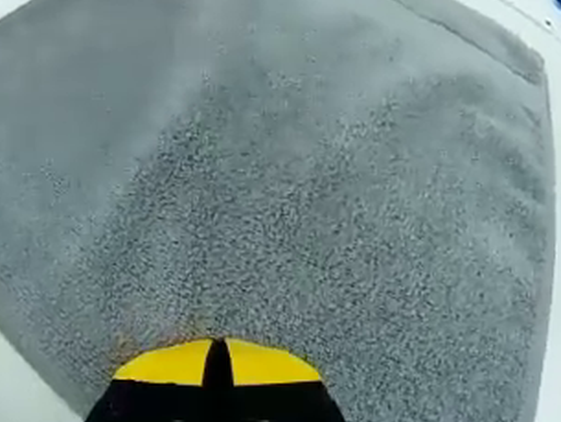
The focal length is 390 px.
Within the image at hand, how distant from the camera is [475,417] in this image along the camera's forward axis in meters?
0.13

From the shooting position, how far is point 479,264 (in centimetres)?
15.8

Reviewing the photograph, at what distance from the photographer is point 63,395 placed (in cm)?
10.7

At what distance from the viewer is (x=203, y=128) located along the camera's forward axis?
0.542ft

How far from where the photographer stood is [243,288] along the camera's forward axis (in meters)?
0.14

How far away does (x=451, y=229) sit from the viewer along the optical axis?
0.536 feet

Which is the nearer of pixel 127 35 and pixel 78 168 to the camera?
pixel 78 168

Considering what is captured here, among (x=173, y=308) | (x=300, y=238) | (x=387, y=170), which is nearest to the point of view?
(x=173, y=308)

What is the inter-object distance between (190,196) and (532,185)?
0.18 metres

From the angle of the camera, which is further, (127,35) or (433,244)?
(127,35)

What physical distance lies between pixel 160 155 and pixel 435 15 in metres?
0.24

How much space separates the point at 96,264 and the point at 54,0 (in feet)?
0.63

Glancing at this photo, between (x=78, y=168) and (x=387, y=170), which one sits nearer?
(x=78, y=168)

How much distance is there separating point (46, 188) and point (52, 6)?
0.15 meters

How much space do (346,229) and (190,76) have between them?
105 mm

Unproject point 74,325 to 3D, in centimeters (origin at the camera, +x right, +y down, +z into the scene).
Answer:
(-7.0, 4.2, 11.9)

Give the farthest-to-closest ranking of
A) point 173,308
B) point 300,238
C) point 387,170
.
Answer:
1. point 387,170
2. point 300,238
3. point 173,308

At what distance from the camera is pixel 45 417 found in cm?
10.2

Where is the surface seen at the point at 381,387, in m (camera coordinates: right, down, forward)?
(0.038, 0.063, 0.127)

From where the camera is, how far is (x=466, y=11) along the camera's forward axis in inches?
11.10

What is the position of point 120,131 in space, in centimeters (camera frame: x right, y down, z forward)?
(-6.9, -3.4, 15.8)

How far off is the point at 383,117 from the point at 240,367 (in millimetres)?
144

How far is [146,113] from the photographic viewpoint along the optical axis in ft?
0.54
